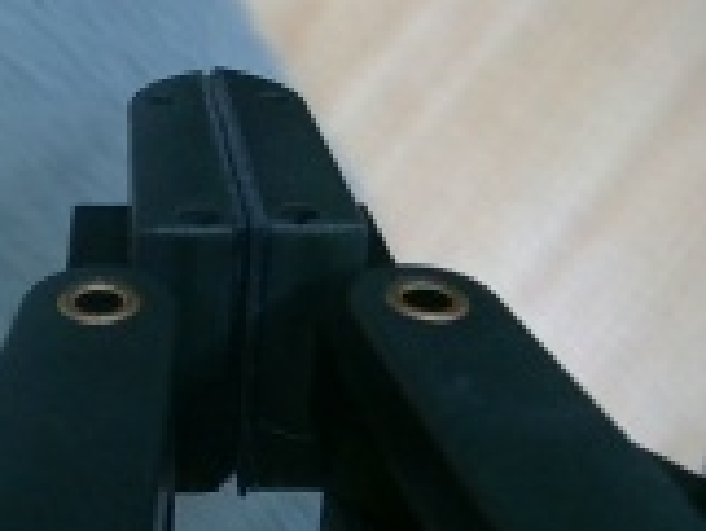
(1) For this photo, is the surface at x=151, y=125 or the surface at x=545, y=15 closer to the camera?
Solution: The surface at x=151, y=125
(2) What is the distance between the camera and the surface at x=559, y=331, in cm?
Solution: ~19.5 centimeters
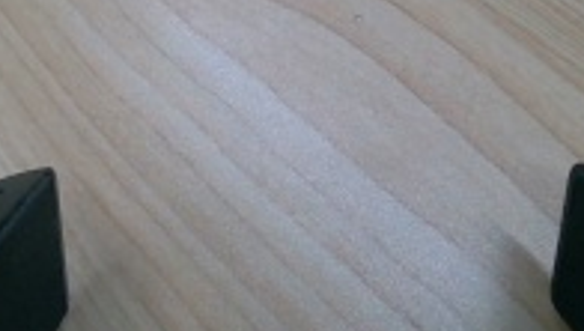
(3) What is the distance between the camera and the surface at x=490, y=159, in cm?
Solution: ~11.7 centimeters
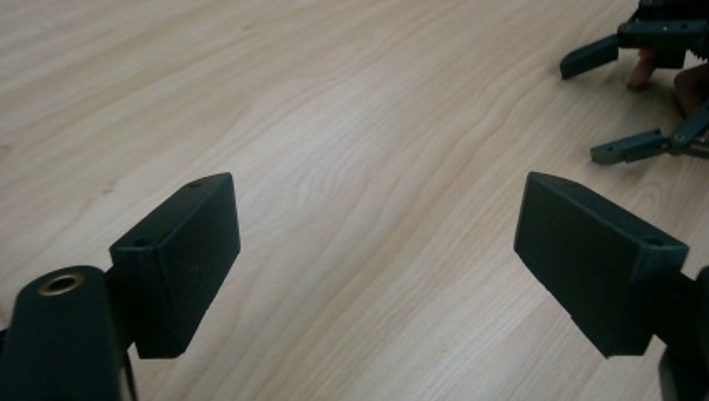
(4) What is the distance between the camera and the surface at x=629, y=104, in cm?
Solution: ~30.3 centimeters
